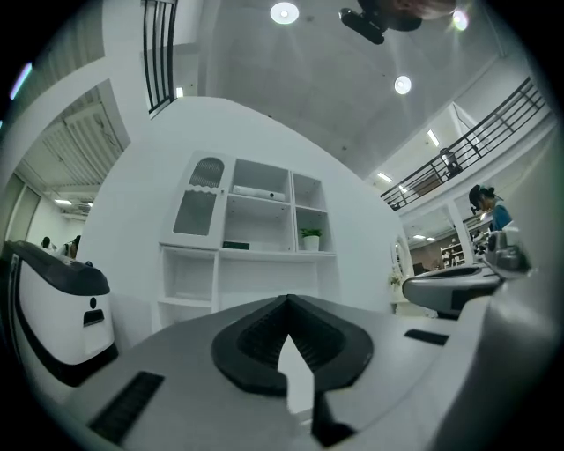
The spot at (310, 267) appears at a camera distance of 0.986 m.
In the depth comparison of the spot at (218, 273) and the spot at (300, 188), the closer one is the spot at (218, 273).
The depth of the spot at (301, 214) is 0.939 m.
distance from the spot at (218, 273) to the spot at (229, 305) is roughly 0.275 m
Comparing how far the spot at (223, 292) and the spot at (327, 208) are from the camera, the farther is the spot at (327, 208).
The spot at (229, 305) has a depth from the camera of 0.696 m.
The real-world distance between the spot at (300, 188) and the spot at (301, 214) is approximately 0.309 m.
